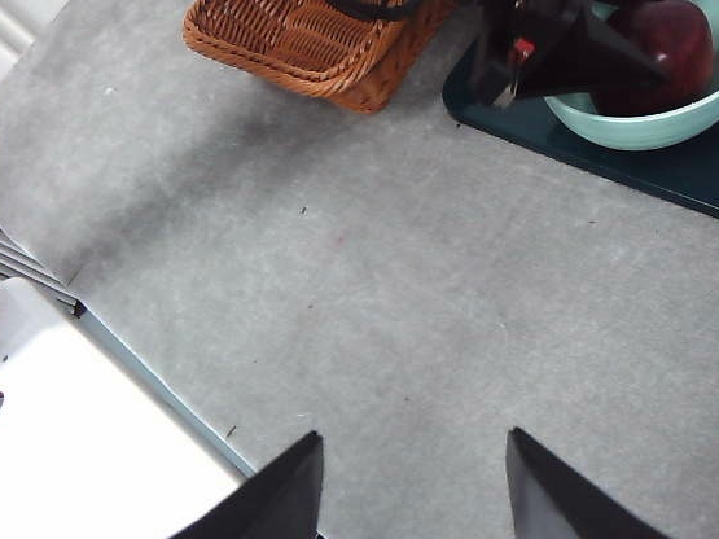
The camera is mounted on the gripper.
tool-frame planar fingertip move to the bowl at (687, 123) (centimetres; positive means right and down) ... [+13, -5]
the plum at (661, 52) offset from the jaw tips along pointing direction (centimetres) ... 20
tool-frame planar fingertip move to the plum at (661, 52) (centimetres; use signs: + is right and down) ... [+12, -9]
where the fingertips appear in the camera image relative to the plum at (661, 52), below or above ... below
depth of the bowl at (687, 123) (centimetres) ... 28
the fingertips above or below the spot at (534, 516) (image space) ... above
